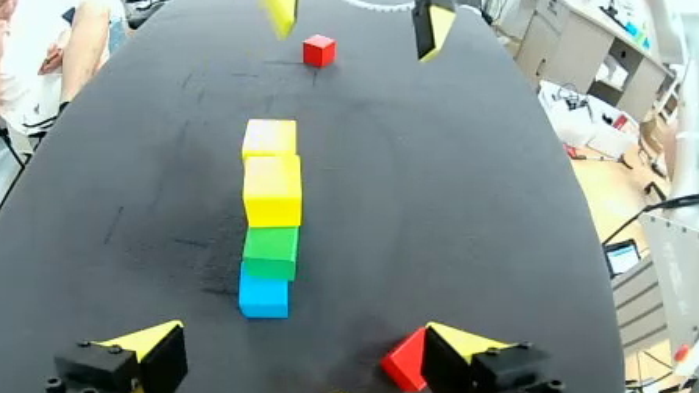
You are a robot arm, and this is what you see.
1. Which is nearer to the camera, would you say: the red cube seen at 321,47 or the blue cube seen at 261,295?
blue cube
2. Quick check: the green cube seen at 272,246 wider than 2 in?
No
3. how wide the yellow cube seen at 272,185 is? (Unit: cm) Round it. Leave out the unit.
3
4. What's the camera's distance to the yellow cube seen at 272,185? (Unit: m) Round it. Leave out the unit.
0.18
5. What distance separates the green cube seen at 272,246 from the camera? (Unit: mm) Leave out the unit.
188
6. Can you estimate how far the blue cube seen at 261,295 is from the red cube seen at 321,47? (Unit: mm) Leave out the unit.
310
